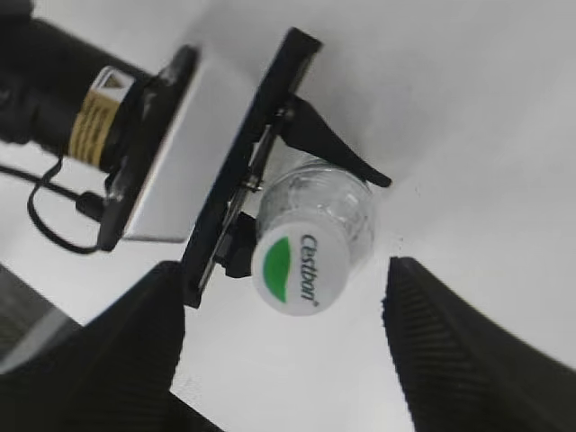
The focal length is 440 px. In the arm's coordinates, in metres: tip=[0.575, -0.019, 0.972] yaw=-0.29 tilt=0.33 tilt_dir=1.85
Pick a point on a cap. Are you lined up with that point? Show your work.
Cap: at (299, 268)
Going straight down, the gripper lands at: (295, 270)
Error right in the picture ≈ 0.002 m
Error up in the picture ≈ 0.001 m
Picture right, in the arm's axes = (cos(yaw), sin(yaw)) = (cos(-0.29), sin(-0.29)) = (0.958, -0.286)
Picture up, in the arm's axes = (-sin(yaw), cos(yaw)) = (0.286, 0.958)
Move = error right × picture right + error up × picture up = 0.002 × (0.958, -0.286) + 0.001 × (0.286, 0.958) = (0.002, 0.000) m
Goal = tip + move = (0.575, -0.019) + (0.002, 0.000) = (0.577, -0.019) m
Length of the move = √(0.002² + 0.000²) = 0.002 m
Lined up (within 0.02 m)? 0.002 < 0.02, so yes
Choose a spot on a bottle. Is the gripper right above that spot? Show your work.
Bottle: at (333, 202)
Going straight down, the gripper lands at: (295, 270)
Error right in the picture ≈ 0.009 m
Error up in the picture ≈ 0.013 m
Picture right, in the arm's axes = (cos(yaw), sin(yaw)) = (cos(-0.29), sin(-0.29)) = (0.958, -0.286)
Picture up, in the arm's axes = (-sin(yaw), cos(yaw)) = (0.286, 0.958)
Move = error right × picture right + error up × picture up = 0.009 × (0.958, -0.286) + 0.013 × (0.286, 0.958) = (0.012, 0.010) m
Goal = tip + move = (0.575, -0.019) + (0.012, 0.010) = (0.587, -0.009) m
Length of the move = √(0.012² + 0.010²) = 0.016 m
Lined up (within 0.02 m)? 0.016 < 0.02, so yes
